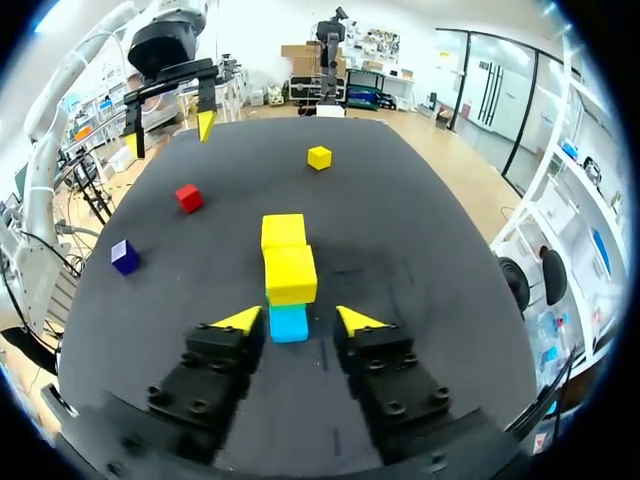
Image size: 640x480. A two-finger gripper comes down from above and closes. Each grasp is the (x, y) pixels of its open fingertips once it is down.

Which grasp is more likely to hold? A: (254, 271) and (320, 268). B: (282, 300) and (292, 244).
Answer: A

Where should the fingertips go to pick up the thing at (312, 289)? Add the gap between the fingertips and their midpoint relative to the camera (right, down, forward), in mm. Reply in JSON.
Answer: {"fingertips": [[253, 274], [322, 265]], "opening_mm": 54, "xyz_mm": [-14, 28, 159]}

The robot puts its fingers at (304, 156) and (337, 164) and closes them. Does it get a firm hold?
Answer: Yes

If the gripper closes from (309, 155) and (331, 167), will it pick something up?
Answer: Yes

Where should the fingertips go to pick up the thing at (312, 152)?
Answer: [[302, 160], [336, 162]]

